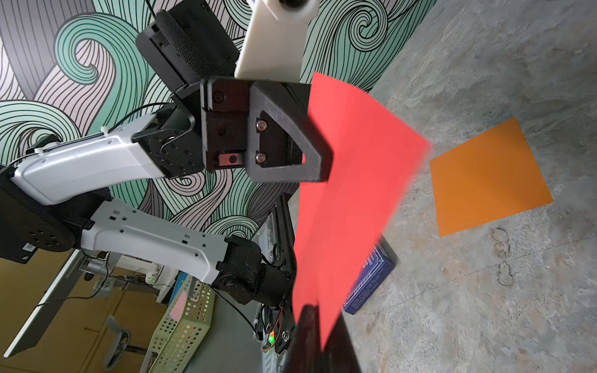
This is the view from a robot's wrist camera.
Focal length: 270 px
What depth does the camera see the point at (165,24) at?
Estimated at 22.0 cm.
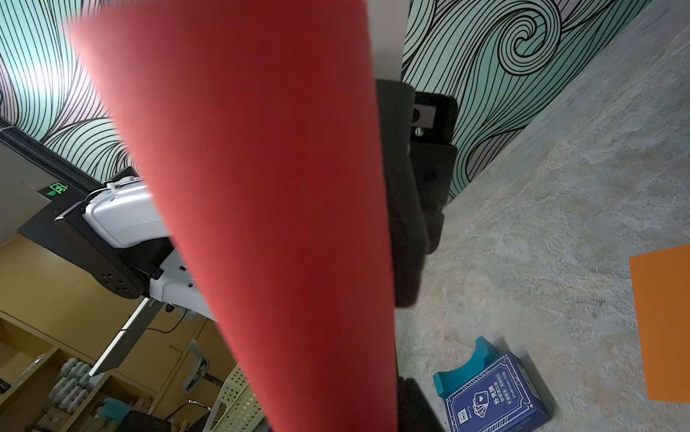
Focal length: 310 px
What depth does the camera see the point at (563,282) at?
Estimated at 32.4 cm.
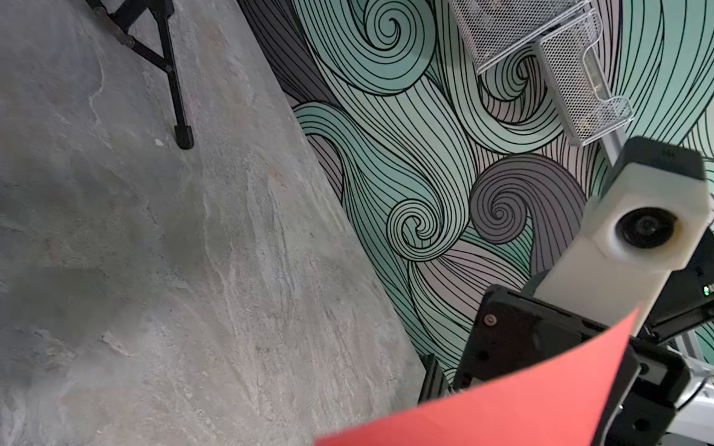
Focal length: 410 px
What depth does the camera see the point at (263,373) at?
Estimated at 38.8 cm.
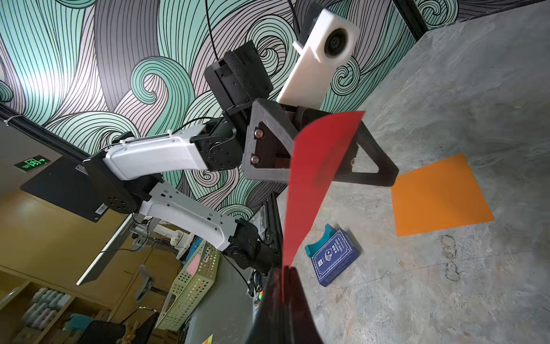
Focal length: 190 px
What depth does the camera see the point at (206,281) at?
Estimated at 70.3 cm.
